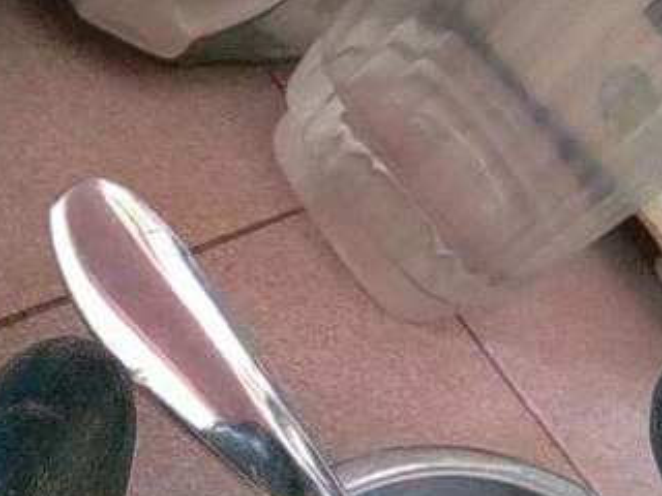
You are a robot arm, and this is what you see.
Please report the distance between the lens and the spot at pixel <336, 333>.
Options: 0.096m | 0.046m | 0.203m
0.203m
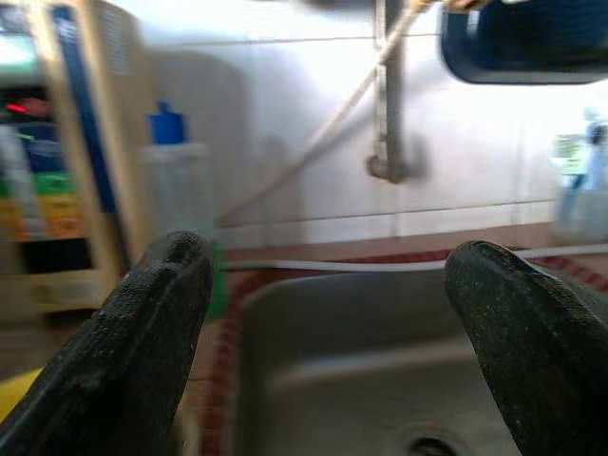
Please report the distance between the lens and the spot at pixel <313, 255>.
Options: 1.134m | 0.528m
0.528m
